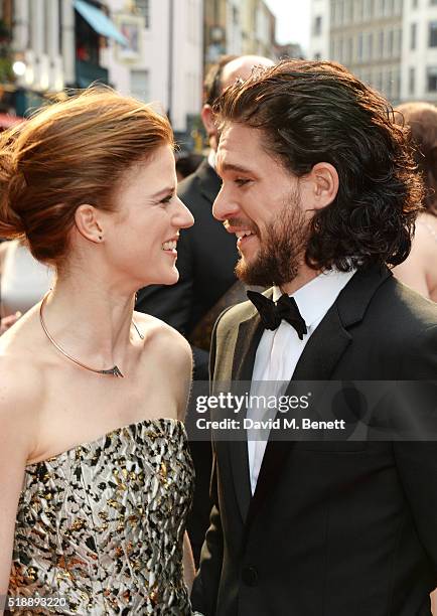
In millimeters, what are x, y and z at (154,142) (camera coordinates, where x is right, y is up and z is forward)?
(-190, 493, 2748)

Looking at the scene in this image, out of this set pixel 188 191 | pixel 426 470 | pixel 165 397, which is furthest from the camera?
pixel 188 191

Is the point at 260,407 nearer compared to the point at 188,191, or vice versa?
the point at 260,407

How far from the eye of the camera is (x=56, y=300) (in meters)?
2.81

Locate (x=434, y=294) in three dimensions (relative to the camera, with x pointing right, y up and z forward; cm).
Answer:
(99, 6, 422)

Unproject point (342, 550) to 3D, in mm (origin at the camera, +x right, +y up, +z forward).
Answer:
(339, -659, 2514)

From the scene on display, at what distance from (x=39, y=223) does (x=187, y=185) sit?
1676 mm

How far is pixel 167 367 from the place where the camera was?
3.07m

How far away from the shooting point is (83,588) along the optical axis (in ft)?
8.68

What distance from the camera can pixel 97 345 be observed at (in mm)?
2844

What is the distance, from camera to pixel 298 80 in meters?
2.77

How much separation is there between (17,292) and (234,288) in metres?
1.75

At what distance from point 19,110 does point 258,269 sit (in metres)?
17.8

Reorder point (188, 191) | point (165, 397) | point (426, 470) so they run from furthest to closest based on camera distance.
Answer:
1. point (188, 191)
2. point (165, 397)
3. point (426, 470)

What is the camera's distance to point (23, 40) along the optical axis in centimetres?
2077

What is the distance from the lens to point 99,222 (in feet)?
8.87

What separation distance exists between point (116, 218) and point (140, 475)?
2.51 ft

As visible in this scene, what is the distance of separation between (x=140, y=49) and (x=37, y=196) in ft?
150

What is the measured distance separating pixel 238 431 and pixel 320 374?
328mm

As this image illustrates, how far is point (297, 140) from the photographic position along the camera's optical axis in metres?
2.71

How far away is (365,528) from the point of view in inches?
97.7

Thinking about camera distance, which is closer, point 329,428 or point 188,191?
point 329,428
